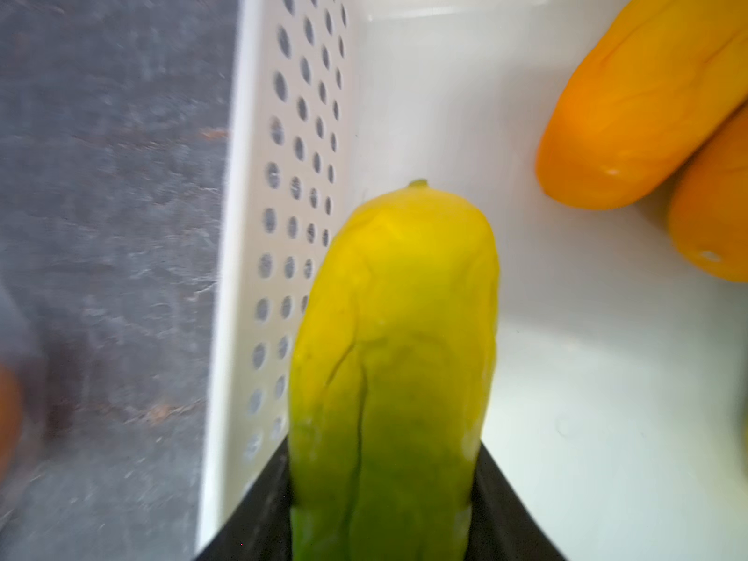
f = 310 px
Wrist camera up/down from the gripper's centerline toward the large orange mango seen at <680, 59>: Up
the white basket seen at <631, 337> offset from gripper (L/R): Right 11cm
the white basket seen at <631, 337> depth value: 14cm
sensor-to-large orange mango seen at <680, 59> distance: 10cm
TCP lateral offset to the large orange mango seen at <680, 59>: Right 10cm
